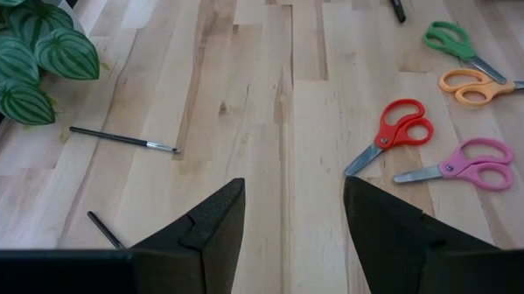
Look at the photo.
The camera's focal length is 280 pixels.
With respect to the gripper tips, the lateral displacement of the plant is 268 millimeters to the left.
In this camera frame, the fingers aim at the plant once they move up.
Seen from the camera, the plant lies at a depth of 307 millimeters.
